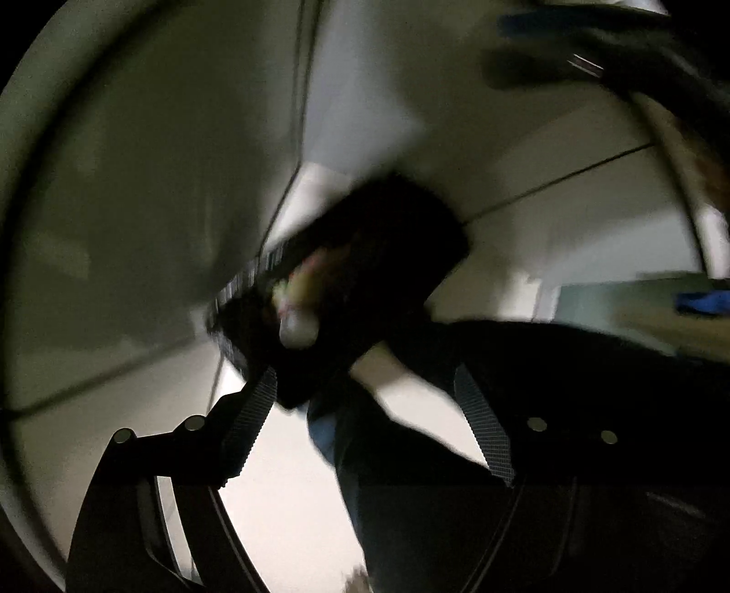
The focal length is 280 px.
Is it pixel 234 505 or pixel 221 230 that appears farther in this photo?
pixel 234 505

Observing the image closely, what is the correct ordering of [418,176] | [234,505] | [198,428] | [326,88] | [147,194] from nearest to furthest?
[198,428] < [147,194] < [326,88] < [418,176] < [234,505]

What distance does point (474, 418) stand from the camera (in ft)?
0.286

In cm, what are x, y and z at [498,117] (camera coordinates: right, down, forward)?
(16.4, -22.4, 26.9)

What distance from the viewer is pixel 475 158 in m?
0.370

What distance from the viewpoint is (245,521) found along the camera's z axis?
560 millimetres

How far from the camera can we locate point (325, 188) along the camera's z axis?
602mm

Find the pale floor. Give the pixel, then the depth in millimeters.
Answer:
[283,501], 586 millimeters

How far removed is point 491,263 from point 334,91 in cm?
54.4

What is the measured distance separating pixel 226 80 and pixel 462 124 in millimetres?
302

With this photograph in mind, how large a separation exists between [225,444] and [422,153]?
466 millimetres

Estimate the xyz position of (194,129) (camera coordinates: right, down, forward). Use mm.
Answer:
(-119, -116, 141)

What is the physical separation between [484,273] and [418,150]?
1.231ft

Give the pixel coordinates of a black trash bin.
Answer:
(388,255)

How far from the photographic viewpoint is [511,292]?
26.90 inches

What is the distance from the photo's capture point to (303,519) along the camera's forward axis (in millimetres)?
595

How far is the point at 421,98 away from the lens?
29.6 cm

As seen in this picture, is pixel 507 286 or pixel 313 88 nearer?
pixel 313 88

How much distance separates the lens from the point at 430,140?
377mm
